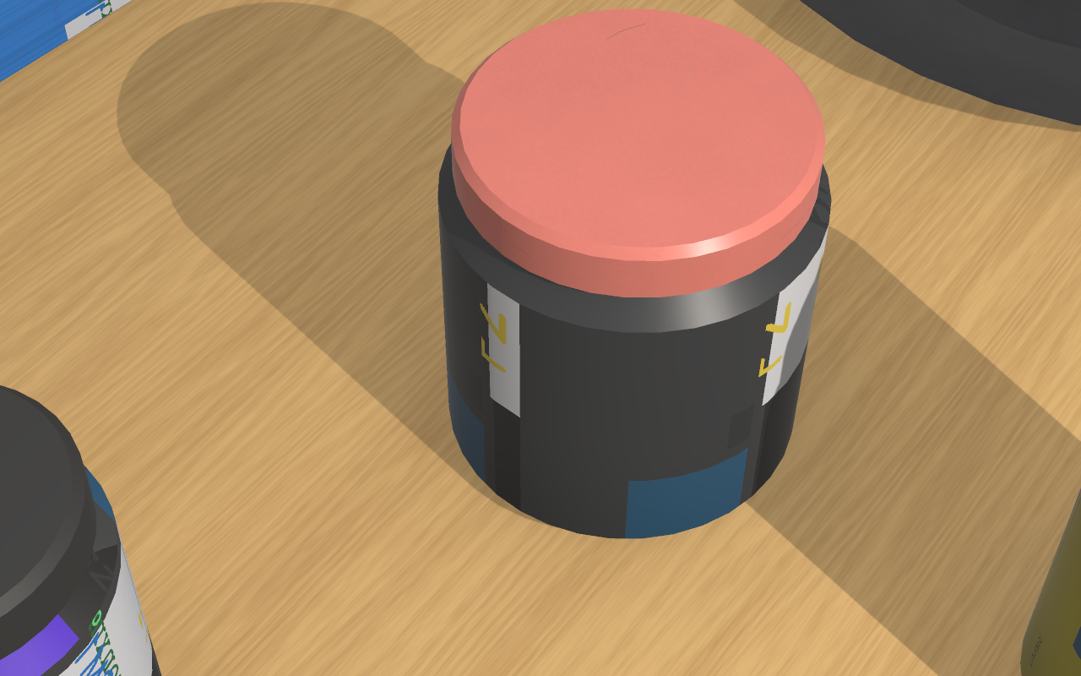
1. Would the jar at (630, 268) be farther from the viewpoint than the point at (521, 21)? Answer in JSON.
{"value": false}
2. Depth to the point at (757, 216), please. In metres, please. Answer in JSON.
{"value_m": 0.369}
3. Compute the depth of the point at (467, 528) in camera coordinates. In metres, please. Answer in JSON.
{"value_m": 0.439}
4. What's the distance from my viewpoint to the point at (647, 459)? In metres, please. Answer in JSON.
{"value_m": 0.406}
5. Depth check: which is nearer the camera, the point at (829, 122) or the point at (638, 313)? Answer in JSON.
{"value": "point at (638, 313)"}
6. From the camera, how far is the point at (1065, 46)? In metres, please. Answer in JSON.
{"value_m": 0.557}
